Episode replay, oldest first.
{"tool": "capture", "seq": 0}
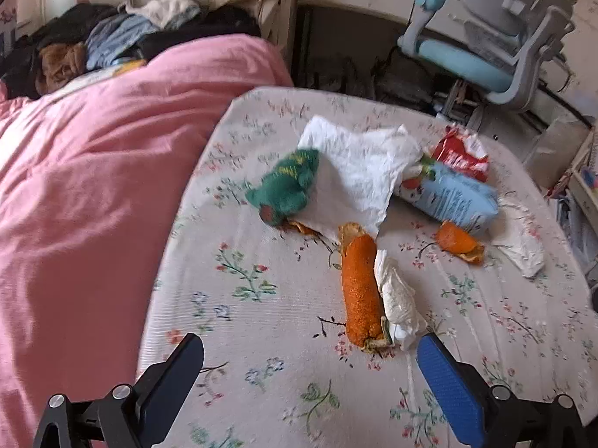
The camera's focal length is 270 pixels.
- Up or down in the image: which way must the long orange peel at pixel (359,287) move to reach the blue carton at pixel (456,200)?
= up
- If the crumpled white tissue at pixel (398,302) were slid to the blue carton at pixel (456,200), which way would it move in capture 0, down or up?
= up
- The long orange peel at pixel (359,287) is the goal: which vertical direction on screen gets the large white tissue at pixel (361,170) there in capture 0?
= down
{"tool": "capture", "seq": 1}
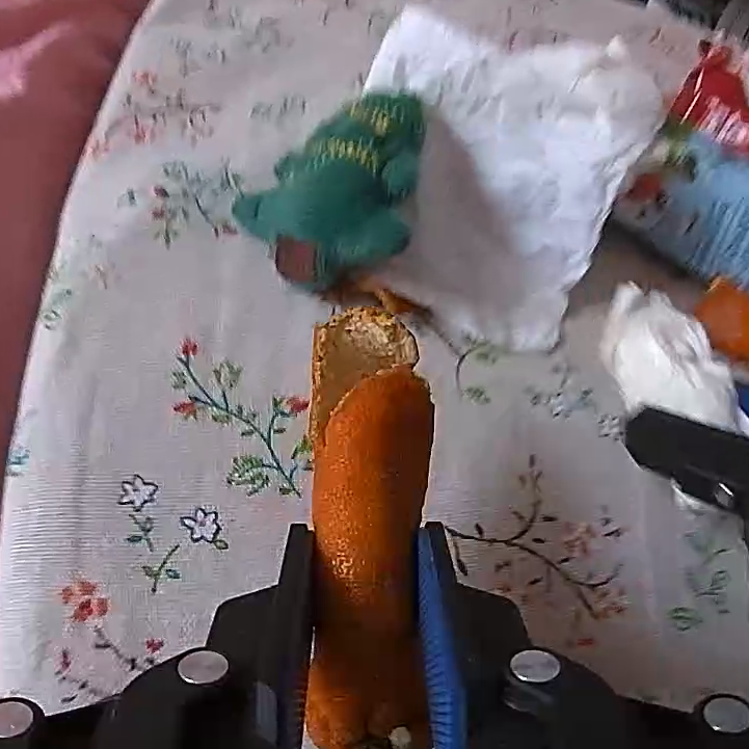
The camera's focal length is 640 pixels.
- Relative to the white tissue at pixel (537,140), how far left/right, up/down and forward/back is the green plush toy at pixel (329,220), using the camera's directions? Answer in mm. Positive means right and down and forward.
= -62, +30, -11
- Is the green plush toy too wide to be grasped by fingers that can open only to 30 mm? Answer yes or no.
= Yes
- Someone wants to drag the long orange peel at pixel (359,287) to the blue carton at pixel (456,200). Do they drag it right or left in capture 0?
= right
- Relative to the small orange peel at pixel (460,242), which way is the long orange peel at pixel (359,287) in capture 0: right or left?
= left
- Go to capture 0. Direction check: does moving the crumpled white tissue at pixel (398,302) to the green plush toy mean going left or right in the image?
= left
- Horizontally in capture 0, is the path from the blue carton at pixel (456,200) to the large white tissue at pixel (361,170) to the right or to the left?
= left
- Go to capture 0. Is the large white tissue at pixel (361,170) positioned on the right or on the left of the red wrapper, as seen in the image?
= left
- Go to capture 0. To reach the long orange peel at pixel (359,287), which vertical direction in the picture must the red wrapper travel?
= down
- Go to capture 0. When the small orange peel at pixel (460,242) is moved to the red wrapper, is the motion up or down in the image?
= up
